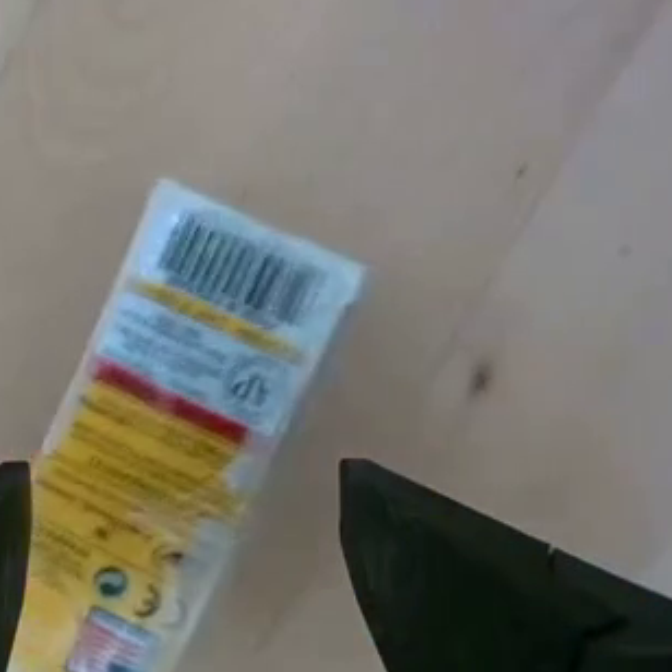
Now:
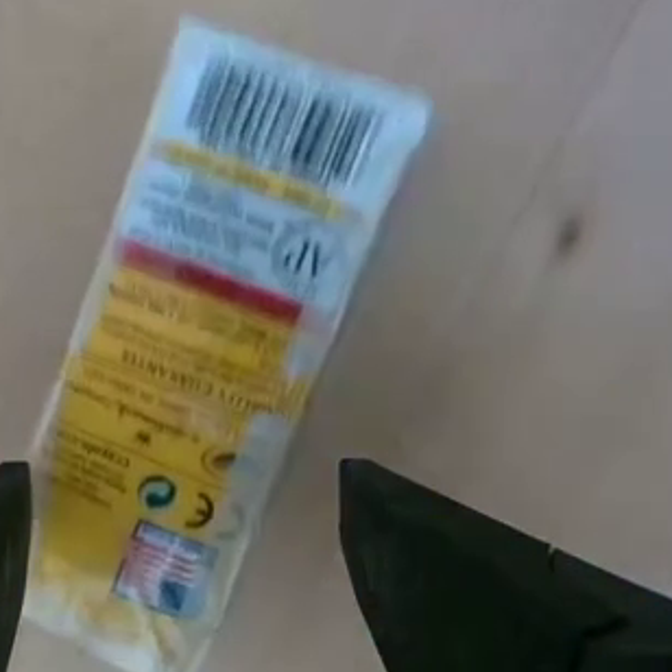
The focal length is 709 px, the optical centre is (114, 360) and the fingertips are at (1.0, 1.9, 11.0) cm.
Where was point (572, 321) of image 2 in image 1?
[483, 453]
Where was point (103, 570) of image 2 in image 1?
[57, 649]
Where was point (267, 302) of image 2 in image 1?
[217, 423]
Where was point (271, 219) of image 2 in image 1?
[225, 352]
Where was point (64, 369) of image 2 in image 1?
[36, 469]
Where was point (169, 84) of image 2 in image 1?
[144, 231]
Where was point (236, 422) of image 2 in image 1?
[185, 525]
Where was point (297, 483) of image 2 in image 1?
[236, 584]
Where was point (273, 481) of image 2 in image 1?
[216, 579]
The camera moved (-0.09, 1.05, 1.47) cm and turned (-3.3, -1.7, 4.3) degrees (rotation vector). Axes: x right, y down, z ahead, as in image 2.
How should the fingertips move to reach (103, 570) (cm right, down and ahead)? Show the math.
In image 1: (57, 649)
Lens distortion: small
Without the rotation = (57, 649) rotated by (3.3, 1.7, -4.3) degrees = (99, 605)
Parallax in y = 605 - 570 = 35 px
Pixels from centre = 605 - 360 = 245 px
Depth = (focal length * move down - pixels from centre * move ahead) / parallax = (709 * 1.05 - 245 * 1.47) / 35 = (744.45 - 360.15) / 35 = 384.3 / 35 = 11.0 cm
Right of the camera = (x - centre x) * depth / focal length = (103 - 114) * 11.0 / 709 = -0.2 cm
Down from the camera = (y - centre y) * depth / focal length = (570 - 360) * 11.0 / 709 = 3.3 cm
From the fingertips = (right, down, depth) - fingertips = (-0.2, 3.3, 11.0) - (1.0, 1.9, 11.0) = (-1.2, 1.4, 0.0) cm
Would closing now pinch that exact spot? maybe
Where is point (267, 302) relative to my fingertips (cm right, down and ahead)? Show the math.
In image 1: (217, 423)
Lens distortion: small
Without the rotation = (217, 423) rotated by (3.3, 1.7, -4.3) degrees = (241, 374)
Parallax in y = 374 - 302 = 72 px
Pixels from centre = 374 - 360 = 14 px
Depth = (focal length * move down - pixels from centre * move ahead) / parallax = (709 * 1.05 - 14 * 1.47) / 72 = (744.45 - 20.58) / 72 = 723.87 / 72 = 10.1 cm
Right of the camera = (x - centre x) * depth / focal length = (267 - 114) * 10.1 / 709 = 2.2 cm
Down from the camera = (y - centre y) * depth / focal length = (302 - 360) * 10.1 / 709 = -0.8 cm
From the fingertips = (right, down, depth) - fingertips = (2.2, -0.8, 10.1) - (1.0, 1.9, 11.0) = (1.2, -2.7, -0.9) cm
Would closing now pinch that exact spot? no
